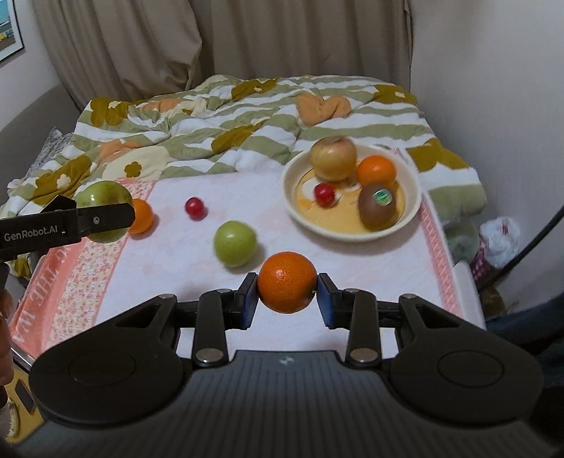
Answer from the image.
Operator: If things can only be pushed rightward in the camera's view, which of the tangerine at [286, 282] or the round apple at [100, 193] should be pushed to widen the gap between them? Format: JSON
Robot: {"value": "the tangerine"}
Operator: Someone ordered these by distance from the lens, farthest first: the red cherry tomato at [324, 193], then the round apple. Is that correct or wrong? Format: JSON
Robot: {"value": "correct"}
Operator: Does a push to the right in the image carry the red cherry tomato at [324, 193] away from or toward the round apple? Format: JSON
Robot: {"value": "away from"}
